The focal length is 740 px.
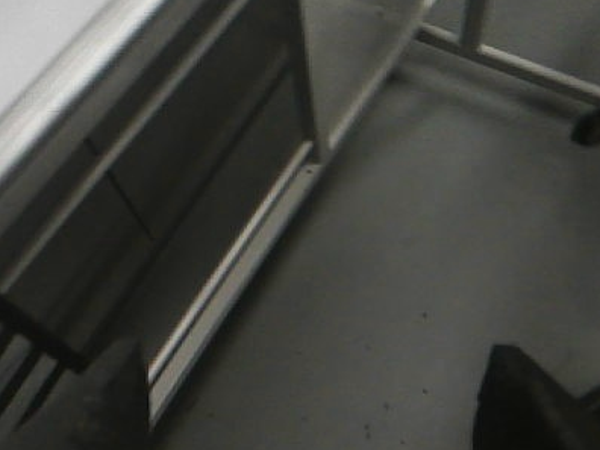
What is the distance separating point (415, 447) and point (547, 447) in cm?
98.1

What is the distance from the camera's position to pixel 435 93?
126.4 centimetres

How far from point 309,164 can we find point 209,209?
439 millimetres

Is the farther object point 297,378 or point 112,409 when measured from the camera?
point 297,378

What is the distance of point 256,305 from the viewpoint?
1.129 m

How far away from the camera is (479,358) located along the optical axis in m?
1.064

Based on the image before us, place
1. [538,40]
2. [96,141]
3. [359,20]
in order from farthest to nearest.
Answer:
1. [538,40]
2. [359,20]
3. [96,141]

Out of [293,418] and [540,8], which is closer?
[293,418]

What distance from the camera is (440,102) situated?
1.255m

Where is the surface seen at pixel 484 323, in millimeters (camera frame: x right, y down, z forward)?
(266, 141, 1084)

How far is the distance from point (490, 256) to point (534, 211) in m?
0.104

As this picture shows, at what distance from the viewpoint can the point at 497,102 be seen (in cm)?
124.3

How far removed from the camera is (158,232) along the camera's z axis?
1079mm

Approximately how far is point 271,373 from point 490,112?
55.6 centimetres

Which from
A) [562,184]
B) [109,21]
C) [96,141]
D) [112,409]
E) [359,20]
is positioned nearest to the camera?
[112,409]

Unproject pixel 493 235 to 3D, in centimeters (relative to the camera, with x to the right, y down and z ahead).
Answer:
(29.5, 1.6, 114.0)

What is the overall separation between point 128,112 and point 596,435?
15.53 inches

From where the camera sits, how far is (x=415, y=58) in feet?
4.261

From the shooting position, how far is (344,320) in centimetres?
110.7

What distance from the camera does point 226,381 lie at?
108.4 cm

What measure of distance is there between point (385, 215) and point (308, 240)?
12.8 centimetres

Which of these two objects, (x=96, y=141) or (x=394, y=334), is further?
(x=394, y=334)

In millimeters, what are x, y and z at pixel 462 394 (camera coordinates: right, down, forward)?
(225, 234, 1046)
